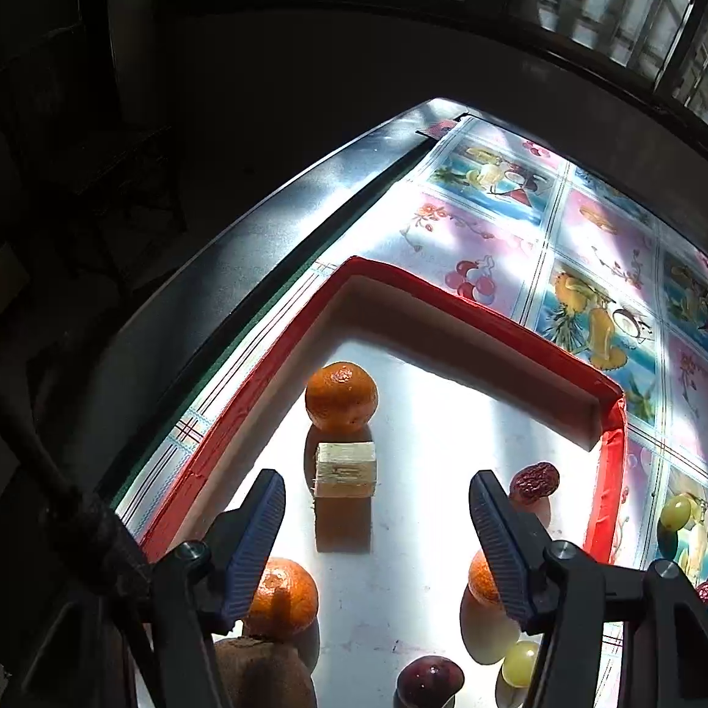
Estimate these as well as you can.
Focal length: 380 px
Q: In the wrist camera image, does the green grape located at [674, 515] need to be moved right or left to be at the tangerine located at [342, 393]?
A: Left
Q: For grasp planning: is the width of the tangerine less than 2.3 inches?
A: Yes
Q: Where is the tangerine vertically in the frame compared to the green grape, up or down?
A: Up
